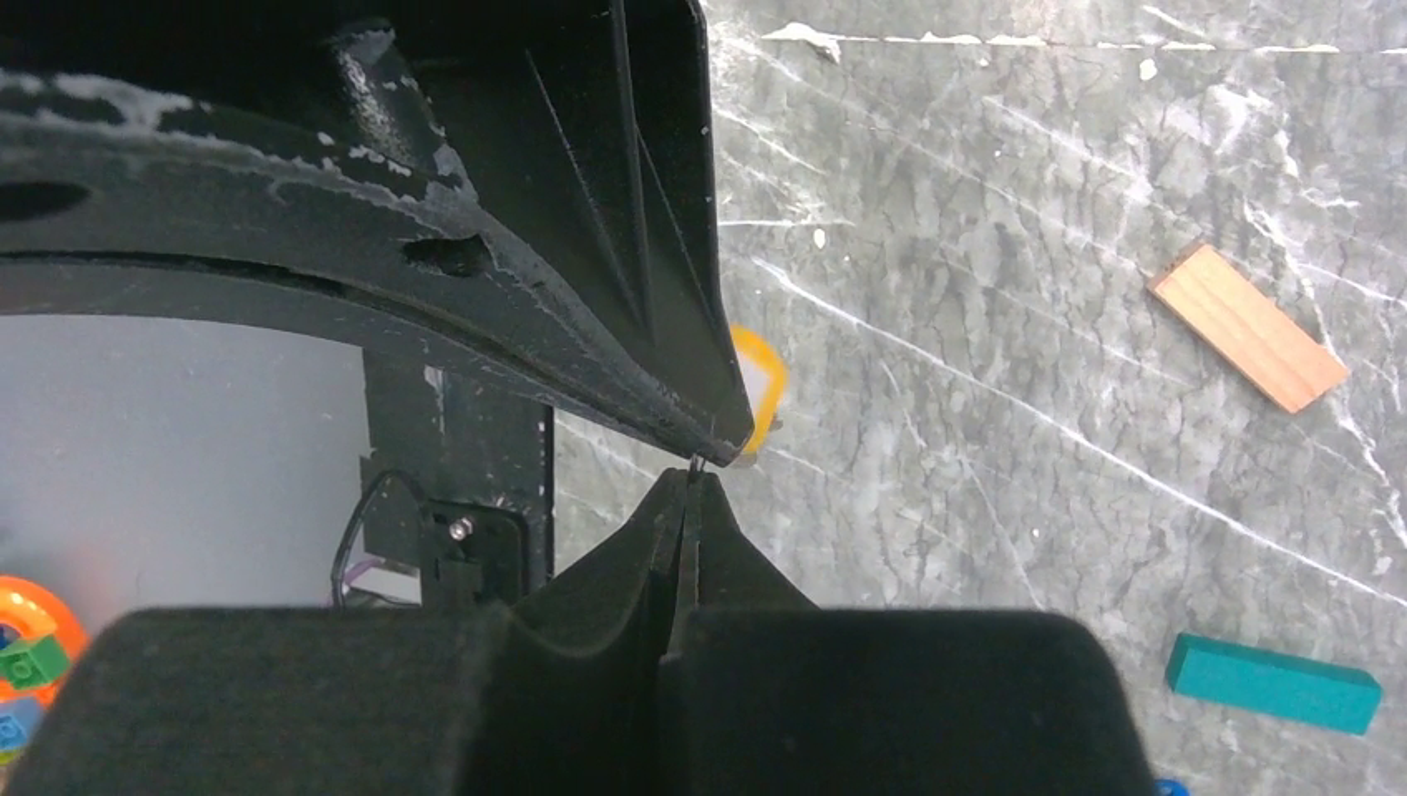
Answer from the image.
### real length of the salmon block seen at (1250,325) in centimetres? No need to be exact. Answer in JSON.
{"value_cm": 8}

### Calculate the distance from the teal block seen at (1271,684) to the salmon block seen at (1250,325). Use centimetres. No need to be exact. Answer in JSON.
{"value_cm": 16}

